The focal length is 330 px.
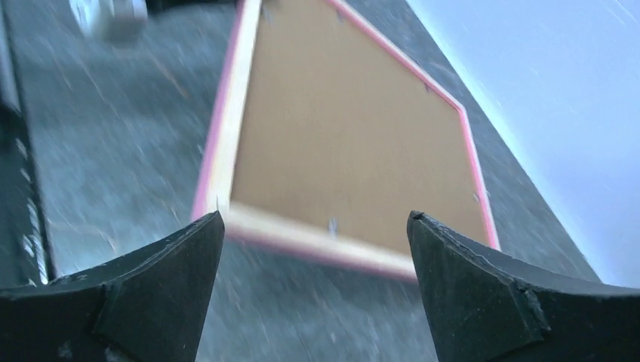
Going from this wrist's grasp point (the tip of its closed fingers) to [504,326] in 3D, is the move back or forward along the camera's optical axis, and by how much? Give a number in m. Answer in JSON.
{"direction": "back", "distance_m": 0.077}

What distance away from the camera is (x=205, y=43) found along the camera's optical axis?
46.0cm

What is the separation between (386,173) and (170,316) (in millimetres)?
269

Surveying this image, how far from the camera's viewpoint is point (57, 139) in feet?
1.114

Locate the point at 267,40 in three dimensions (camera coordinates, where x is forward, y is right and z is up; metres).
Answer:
(0.281, -0.044, 0.123)

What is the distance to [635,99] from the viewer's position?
47.7 centimetres

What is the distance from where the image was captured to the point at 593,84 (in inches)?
20.19

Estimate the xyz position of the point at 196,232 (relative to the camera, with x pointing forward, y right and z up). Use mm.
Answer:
(116, -43, -18)

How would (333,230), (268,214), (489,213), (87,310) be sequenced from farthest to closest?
(489,213)
(333,230)
(268,214)
(87,310)

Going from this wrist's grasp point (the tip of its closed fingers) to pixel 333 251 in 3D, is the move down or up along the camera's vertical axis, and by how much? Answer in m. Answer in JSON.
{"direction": "down", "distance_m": 0.036}

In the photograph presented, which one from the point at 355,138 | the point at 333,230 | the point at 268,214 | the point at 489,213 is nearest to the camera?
the point at 268,214

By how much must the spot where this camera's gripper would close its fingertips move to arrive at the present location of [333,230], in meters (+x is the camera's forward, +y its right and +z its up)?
(0.104, 0.013, -0.021)

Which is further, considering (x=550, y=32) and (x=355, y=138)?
(x=550, y=32)

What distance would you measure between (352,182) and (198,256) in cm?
19.3

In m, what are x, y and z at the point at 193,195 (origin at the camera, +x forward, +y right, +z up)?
(0.361, -0.138, -0.015)

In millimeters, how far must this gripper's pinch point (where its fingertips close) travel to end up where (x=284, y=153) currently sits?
110

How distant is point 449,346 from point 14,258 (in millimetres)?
359

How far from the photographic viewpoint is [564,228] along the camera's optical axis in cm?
54.5

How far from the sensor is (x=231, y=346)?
12.19 inches

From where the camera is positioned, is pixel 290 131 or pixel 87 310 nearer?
pixel 87 310

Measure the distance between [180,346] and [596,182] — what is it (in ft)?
2.200

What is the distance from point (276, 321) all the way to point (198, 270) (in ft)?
0.797

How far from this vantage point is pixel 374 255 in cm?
27.5

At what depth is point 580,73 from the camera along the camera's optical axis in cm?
52.3

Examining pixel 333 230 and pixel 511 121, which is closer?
pixel 333 230

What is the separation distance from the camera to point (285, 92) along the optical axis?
275mm

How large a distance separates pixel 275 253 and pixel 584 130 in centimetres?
54.5
